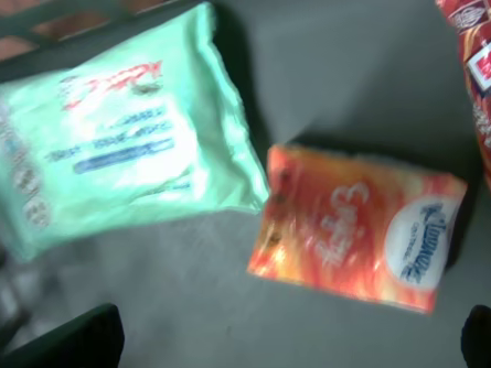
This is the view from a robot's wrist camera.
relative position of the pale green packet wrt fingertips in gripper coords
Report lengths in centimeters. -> left: 7.5 centimetres, up: 2.9 centimetres, forward: 7.5 centimetres
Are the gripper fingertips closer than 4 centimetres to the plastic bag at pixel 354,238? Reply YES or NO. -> NO
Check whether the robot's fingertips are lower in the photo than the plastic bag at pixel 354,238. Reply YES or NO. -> YES
